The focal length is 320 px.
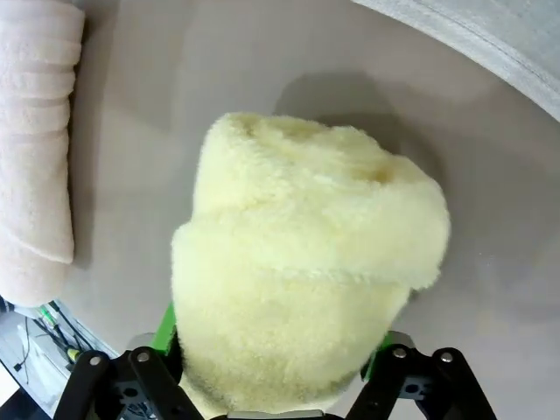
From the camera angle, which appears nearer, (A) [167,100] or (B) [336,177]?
(B) [336,177]

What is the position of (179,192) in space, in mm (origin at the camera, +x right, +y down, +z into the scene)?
(-53, -12, 160)

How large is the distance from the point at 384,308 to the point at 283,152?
5.2 centimetres

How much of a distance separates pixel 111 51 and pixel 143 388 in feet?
0.545

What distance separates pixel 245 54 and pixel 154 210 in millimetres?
100

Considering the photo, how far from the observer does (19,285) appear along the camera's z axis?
16.3 cm

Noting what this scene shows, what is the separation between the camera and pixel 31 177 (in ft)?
0.462

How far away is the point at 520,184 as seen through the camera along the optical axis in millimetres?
101

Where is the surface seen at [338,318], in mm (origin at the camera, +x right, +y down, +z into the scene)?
(16, 28, 82)

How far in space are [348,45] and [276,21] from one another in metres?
0.031

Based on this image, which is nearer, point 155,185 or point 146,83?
point 146,83

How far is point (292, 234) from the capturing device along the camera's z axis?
0.075 metres

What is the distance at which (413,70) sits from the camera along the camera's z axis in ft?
0.335

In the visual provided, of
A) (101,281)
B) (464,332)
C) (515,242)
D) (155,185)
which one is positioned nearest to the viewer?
(515,242)

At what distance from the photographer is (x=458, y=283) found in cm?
12.6

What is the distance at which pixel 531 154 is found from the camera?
0.095m

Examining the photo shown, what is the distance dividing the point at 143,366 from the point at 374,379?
70 millimetres

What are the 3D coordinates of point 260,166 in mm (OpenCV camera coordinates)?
(-5, -12, 78)

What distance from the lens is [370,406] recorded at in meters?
0.071

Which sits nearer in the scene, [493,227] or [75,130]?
[493,227]

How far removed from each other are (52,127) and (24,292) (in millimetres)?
119

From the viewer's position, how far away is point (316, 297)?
0.080 metres

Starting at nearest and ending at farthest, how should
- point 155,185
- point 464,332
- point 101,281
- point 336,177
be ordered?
point 336,177 → point 464,332 → point 155,185 → point 101,281
